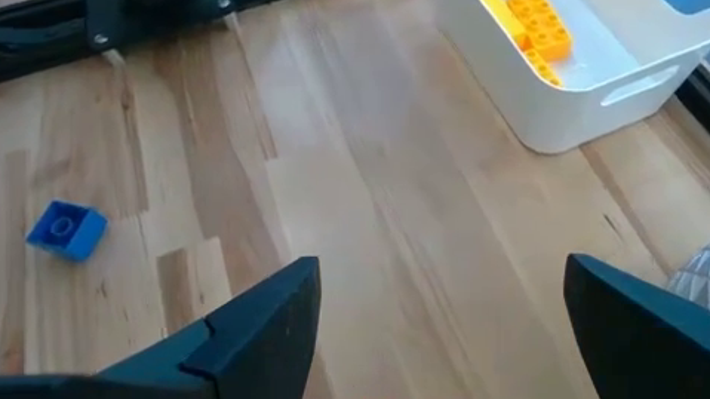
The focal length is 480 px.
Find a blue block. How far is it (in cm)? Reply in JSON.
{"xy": [68, 229], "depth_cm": 31.8}
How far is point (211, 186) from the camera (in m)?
0.356
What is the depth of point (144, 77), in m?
0.413
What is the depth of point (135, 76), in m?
0.414
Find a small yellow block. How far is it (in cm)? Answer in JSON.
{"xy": [529, 5], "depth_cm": 39.9}
